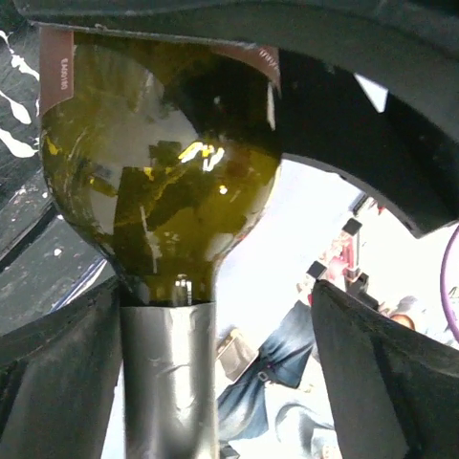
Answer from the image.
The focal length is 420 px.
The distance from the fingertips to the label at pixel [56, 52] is 0.088 m.
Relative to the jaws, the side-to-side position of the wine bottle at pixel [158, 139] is 0.014 m to the left.
